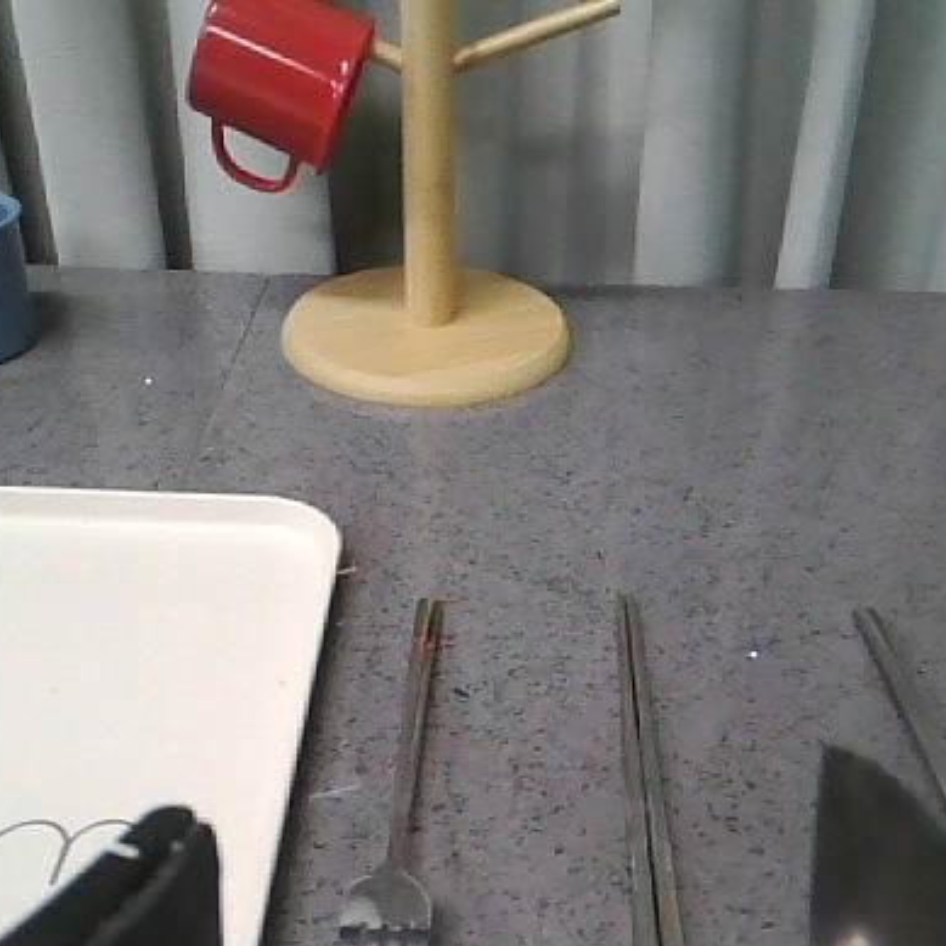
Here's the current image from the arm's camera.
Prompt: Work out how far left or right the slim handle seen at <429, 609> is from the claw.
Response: left by 3.1 cm

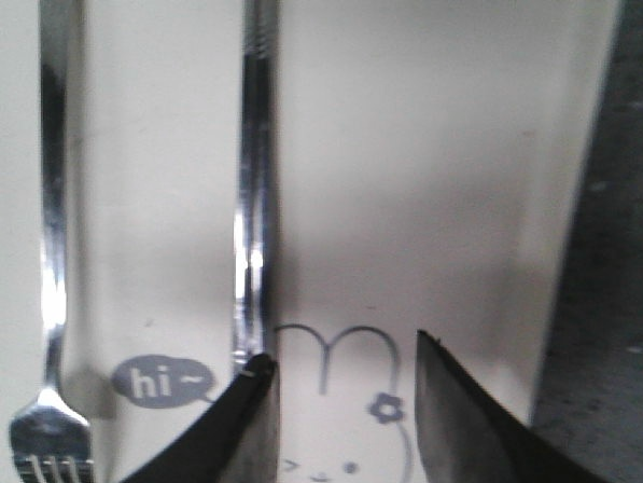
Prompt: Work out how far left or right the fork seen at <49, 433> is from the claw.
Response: left by 8.7 cm

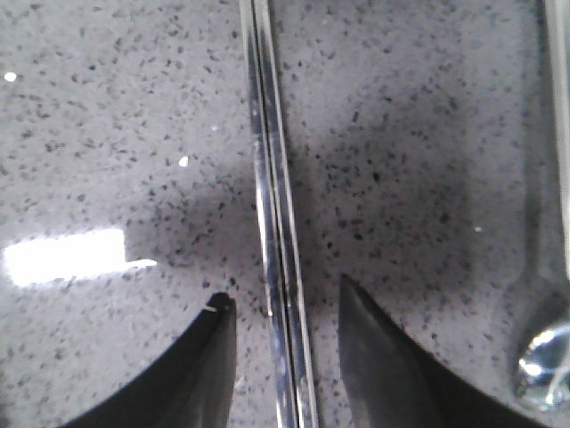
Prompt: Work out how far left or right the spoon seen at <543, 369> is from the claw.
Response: right by 9.0 cm

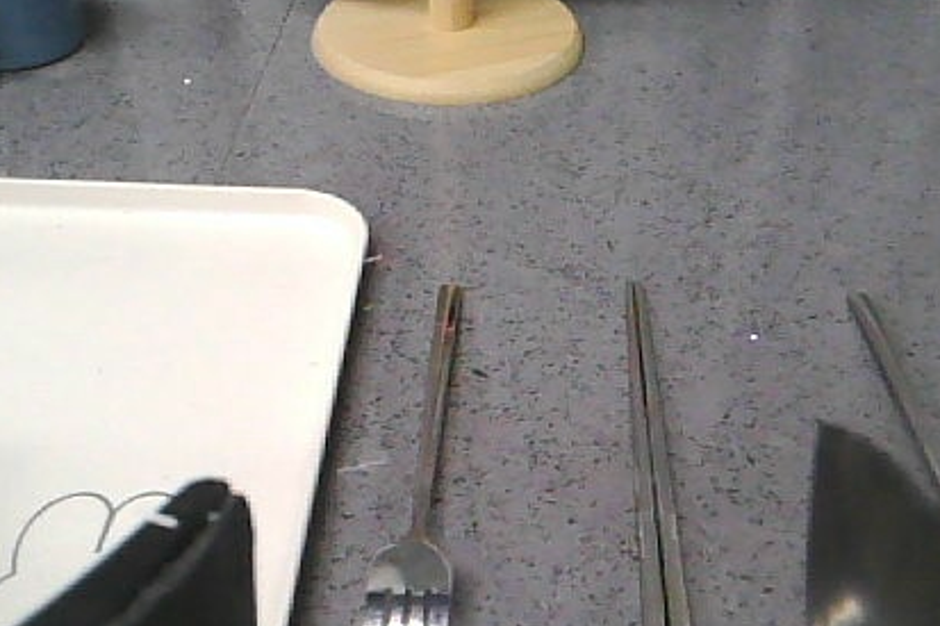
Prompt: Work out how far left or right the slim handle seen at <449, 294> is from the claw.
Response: left by 3.1 cm

